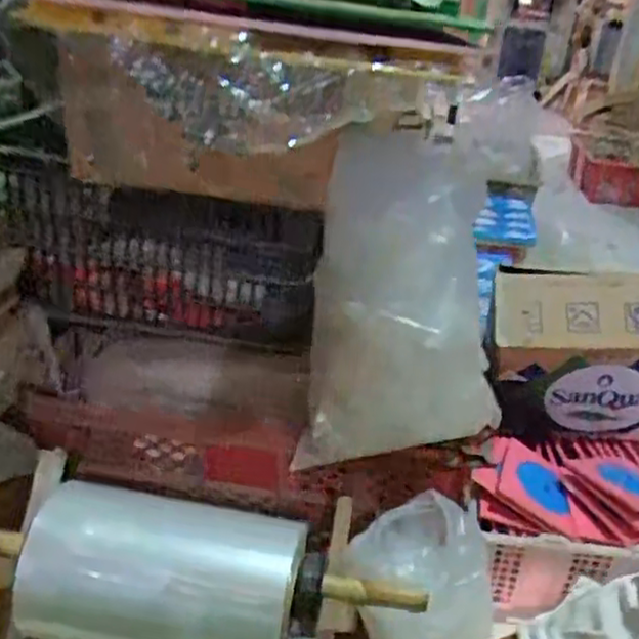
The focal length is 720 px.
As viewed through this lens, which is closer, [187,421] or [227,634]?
[227,634]

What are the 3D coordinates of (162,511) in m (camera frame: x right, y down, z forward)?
(-0.173, 0.213, 0.797)

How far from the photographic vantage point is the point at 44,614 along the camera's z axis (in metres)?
0.755

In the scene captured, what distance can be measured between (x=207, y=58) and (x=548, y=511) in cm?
72.2

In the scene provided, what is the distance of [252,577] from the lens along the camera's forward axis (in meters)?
0.753

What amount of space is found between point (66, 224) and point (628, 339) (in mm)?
813

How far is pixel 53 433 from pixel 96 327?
156mm

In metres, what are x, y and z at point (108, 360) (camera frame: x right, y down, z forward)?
(-0.289, 0.060, 1.026)

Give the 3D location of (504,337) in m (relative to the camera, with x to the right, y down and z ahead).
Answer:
(0.284, 0.028, 1.085)

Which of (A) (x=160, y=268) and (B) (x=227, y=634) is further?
(A) (x=160, y=268)

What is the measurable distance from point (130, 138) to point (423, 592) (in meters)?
0.564

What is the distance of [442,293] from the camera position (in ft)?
2.719

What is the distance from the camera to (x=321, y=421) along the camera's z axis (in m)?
0.824

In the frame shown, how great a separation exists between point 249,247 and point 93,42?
1.143 ft

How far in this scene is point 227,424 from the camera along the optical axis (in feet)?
3.080

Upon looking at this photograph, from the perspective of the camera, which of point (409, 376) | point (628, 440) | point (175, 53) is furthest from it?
point (628, 440)

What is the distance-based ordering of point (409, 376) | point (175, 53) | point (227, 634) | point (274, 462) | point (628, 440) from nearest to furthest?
1. point (175, 53)
2. point (227, 634)
3. point (409, 376)
4. point (274, 462)
5. point (628, 440)

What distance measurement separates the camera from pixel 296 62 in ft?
2.174

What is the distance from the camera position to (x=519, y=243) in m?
2.045

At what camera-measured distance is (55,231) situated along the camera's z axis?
0.972m

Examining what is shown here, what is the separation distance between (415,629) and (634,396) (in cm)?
56.4

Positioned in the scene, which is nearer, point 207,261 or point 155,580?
point 155,580

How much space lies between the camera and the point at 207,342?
1.001 metres
